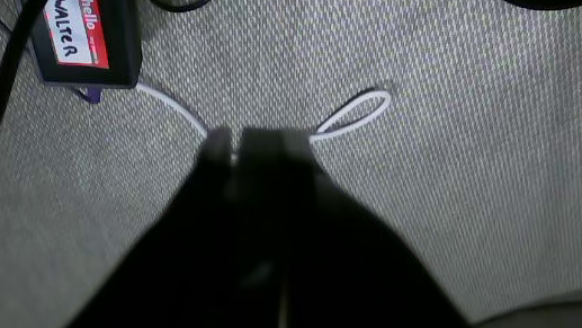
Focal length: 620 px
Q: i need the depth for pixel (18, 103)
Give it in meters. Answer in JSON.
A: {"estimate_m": 0.716}
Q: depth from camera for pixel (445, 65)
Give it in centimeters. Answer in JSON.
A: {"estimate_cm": 70.8}
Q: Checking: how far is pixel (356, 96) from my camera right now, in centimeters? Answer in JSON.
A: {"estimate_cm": 72.9}
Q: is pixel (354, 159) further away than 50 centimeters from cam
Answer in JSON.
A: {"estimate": true}
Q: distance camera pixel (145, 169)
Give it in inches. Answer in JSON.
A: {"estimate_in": 31.3}
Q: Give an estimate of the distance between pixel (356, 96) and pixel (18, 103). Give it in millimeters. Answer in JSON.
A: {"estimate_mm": 391}
